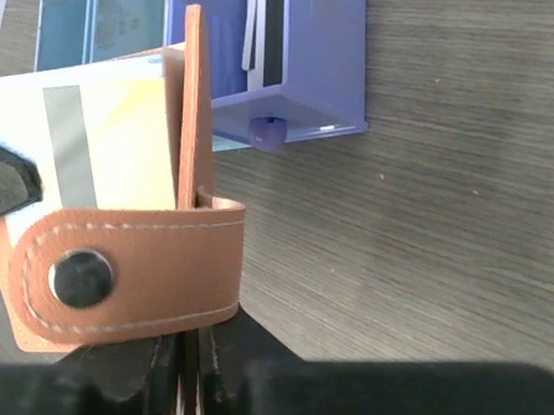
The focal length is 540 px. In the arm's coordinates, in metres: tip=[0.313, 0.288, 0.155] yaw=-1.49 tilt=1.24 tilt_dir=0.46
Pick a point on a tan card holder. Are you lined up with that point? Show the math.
Tan card holder: pixel (113, 276)
Spot straight below the gripper: (415, 295)
Error right in the image ~ 0.042 m (measured in the arm's xy plane; from this camera angle, the point appears left of the landing spot)
Error up in the image ~ -0.005 m (measured in the arm's xy plane; from this camera angle, the point appears above the landing spot)
Image right, in the arm's axes = (cos(yaw), sin(yaw)) = (cos(-1.49), sin(-1.49)) = (0.081, -0.997)
Image up, in the arm's axes = (-sin(yaw), cos(yaw)) = (0.997, 0.081)
Move = error right * image right + error up * image up = 0.042 * (0.081, -0.997) + (-0.005) * (0.997, 0.081) = (-0.002, -0.042) m
Target = tip + move = (0.313, 0.288) + (-0.002, -0.042) = (0.311, 0.246) m
Distance to move = sqrt((-0.002)**2 + (-0.042)**2) = 0.042 m
Lined up (within 0.02 m)? 0.042 >= 0.02, so no
